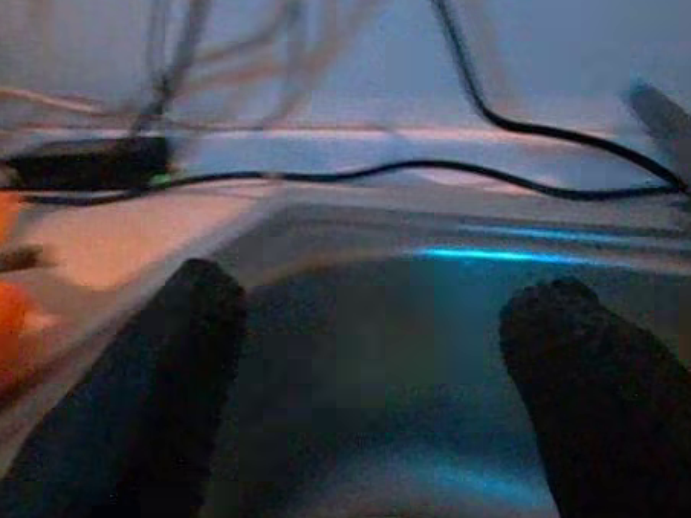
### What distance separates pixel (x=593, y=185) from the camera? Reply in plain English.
Roughly 38.1 cm from the viewpoint.

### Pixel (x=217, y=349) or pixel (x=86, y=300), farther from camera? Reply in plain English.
It would be pixel (x=86, y=300).

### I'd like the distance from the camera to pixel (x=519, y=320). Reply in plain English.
Roughly 10.0 cm.

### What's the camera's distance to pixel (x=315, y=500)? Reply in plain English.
Approximately 36.6 cm.

